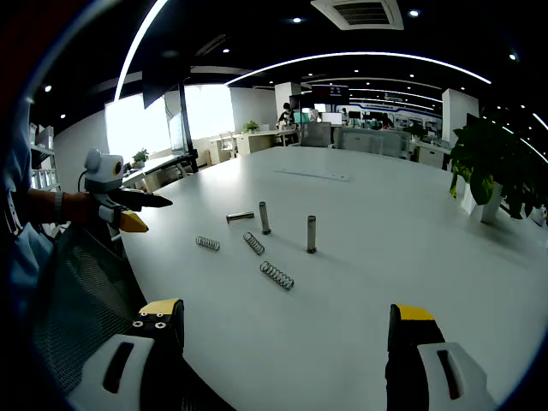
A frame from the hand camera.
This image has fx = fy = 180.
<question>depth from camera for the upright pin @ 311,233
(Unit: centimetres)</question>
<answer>25.5 centimeters</answer>
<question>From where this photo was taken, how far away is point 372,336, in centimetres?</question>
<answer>14.4 centimeters</answer>
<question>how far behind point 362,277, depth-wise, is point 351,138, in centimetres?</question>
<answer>84.4 centimeters</answer>
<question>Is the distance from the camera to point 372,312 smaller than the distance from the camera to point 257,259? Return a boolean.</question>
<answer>true</answer>
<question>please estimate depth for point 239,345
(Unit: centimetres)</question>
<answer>15.1 centimeters</answer>
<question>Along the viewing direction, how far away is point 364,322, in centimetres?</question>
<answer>16.1 centimeters</answer>
